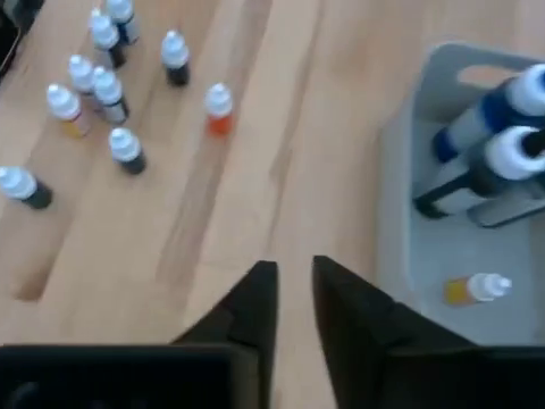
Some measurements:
Trimming the image from the bottom edge upward, which of the tiny white-capped plastic bottle near column 65, row 103 or the dark food coloring bottle near column 19, row 185 stays visible longer? Answer: the tiny white-capped plastic bottle
Which way should the wrist camera pan, left or right, to bring the dark food coloring bottle near column 19, row 185 to the middle of the image? Answer: left
If you faced the camera, which of your ears, right or left, would be farther from the tiny white-capped plastic bottle near column 65, row 103? Answer: left
If you stood beside the camera facing the same way as the lens, which side is the tiny white-capped plastic bottle near column 65, row 103 on, right or left? Answer: left
